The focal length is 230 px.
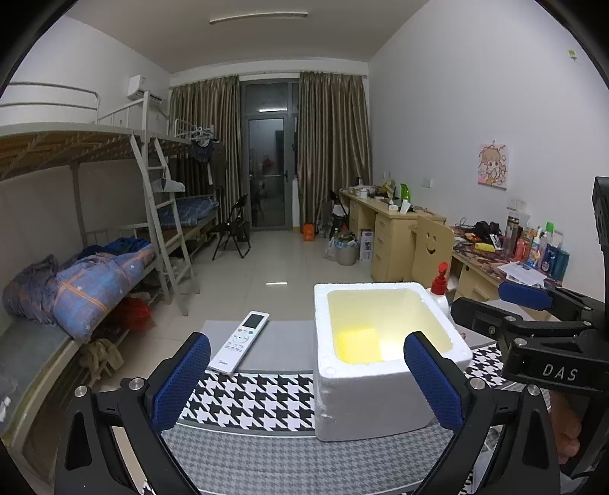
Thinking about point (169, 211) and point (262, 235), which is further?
point (262, 235)

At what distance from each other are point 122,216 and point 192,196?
4.244ft

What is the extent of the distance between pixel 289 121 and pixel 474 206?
3.036m

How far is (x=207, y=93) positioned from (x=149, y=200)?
9.010 ft

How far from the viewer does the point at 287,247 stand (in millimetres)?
3160

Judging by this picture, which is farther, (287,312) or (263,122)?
(263,122)

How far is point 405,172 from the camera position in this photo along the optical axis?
94.94 inches

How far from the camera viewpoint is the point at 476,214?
1.356 meters

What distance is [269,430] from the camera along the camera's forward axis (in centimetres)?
27.1

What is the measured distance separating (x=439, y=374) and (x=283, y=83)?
13.716ft

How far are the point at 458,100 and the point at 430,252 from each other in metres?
1.372

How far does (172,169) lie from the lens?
313.5cm

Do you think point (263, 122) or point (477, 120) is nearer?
point (477, 120)

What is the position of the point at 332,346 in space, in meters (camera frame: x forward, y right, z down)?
(0.227, 0.026, 0.083)

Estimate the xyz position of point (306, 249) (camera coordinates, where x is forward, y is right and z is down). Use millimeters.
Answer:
(3086, 10, -198)

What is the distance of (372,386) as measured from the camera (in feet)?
0.640

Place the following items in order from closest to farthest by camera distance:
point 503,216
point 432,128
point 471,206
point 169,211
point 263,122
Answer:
point 503,216 → point 471,206 → point 432,128 → point 169,211 → point 263,122

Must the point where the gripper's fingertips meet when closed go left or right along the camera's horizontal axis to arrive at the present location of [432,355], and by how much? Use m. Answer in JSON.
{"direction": "right", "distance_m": 0.052}

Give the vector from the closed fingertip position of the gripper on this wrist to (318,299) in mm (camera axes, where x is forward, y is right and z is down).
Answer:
(176, 16, 11)

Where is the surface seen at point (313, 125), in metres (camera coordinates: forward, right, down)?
(3.156, 0.111, -2.156)

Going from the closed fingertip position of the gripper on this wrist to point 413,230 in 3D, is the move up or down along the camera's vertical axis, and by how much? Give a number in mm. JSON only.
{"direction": "up", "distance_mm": 258}

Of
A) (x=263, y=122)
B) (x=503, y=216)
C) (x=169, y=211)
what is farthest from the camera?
(x=263, y=122)

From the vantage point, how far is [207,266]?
257.4 centimetres

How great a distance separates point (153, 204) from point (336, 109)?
306.8cm

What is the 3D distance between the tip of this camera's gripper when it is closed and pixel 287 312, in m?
1.719

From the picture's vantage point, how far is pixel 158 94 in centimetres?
237.4

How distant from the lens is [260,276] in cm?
236.9
